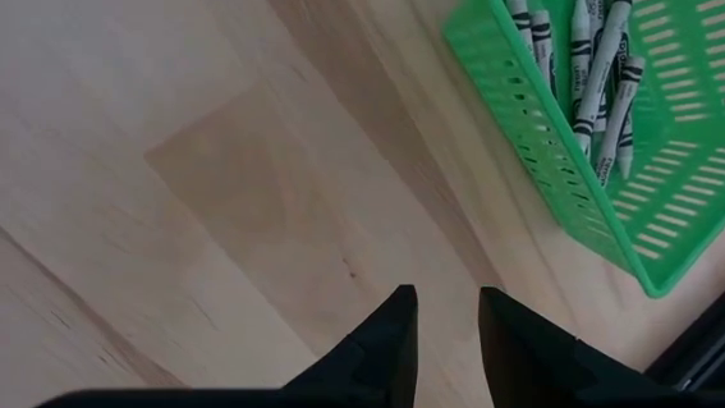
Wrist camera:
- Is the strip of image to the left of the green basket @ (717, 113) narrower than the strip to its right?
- no
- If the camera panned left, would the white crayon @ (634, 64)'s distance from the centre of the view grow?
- yes
